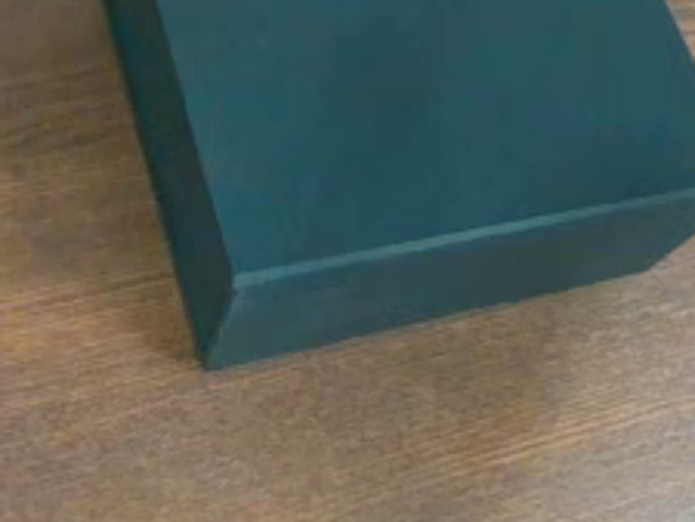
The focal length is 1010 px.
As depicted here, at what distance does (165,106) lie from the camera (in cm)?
34.6

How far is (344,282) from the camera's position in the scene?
327mm

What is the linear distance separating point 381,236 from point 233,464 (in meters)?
0.106

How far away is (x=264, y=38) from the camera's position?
33.8cm

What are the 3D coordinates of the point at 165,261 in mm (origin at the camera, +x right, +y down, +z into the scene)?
(-70, 0, 388)

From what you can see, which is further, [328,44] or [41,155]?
[41,155]

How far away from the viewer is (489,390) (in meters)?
0.402

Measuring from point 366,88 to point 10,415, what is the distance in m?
0.167

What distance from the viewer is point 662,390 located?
42.3 centimetres

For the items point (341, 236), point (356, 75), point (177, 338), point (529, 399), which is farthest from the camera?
point (529, 399)

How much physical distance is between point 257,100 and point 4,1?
0.498 ft

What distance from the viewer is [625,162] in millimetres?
358

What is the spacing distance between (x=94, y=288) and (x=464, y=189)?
0.472ft

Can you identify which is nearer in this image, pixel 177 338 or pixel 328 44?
pixel 328 44

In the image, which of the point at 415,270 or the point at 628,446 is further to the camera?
the point at 628,446

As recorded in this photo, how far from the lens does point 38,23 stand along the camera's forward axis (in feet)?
1.361

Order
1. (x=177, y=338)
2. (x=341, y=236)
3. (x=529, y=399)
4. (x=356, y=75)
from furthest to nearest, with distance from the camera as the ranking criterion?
(x=529, y=399), (x=177, y=338), (x=356, y=75), (x=341, y=236)

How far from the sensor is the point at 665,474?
1.338ft

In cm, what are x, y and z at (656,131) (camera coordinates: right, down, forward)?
(11.5, -4.8, 36.9)

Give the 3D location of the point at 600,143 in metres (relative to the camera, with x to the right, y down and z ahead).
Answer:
(0.091, -0.042, 0.359)

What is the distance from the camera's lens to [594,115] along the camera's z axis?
36.3cm

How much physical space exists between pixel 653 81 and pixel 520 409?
0.138 m

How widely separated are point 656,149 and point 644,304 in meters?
0.096
